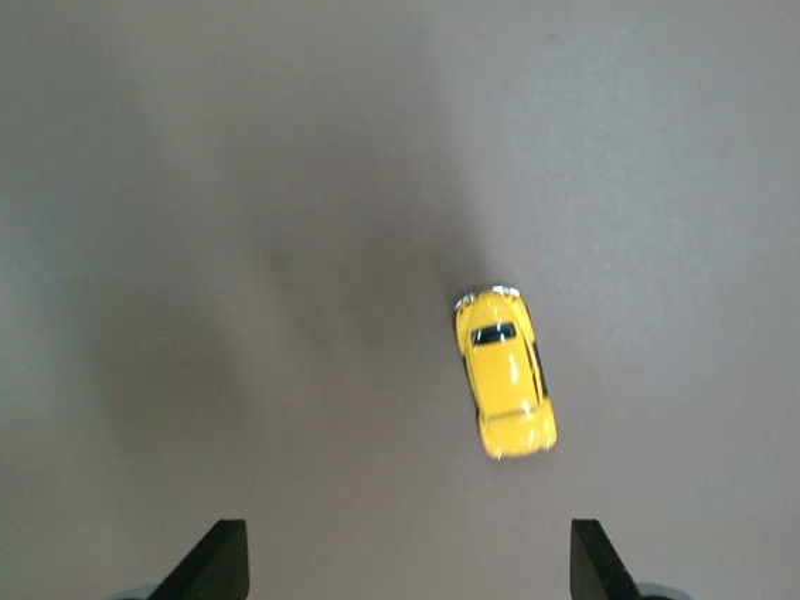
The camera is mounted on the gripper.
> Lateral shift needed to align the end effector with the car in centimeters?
4.5 centimeters to the right
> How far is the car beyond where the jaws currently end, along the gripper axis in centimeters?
15.6 centimeters
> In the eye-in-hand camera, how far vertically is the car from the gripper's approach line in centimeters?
1.9 centimeters up
